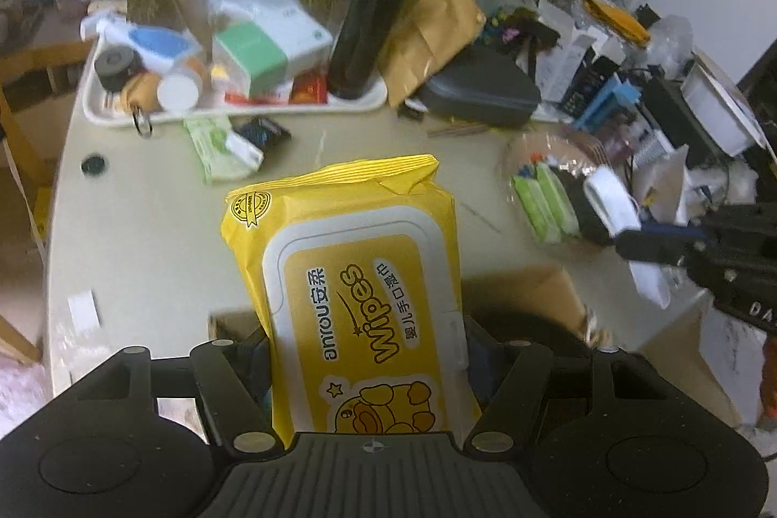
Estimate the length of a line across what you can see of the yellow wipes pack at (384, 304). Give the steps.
True size ≈ 6.4 cm
Edge pixels: (260, 320), (459, 296)
Apparent size = √((459 − 260)² + (320 − 296)²) = 200 px
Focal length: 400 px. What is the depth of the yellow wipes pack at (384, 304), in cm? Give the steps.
Depth = focal length × true size ÷ apparent size = 400 × 6.4 ÷ 200 = 12.8 cm
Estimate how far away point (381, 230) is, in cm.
12.2
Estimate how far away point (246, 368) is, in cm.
10.2
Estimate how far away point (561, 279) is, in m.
0.29
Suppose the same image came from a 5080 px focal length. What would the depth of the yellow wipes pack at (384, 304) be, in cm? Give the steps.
Depth = focal length × true size ÷ apparent size = 5080 × 6.4 ÷ 200 = 162.6 cm
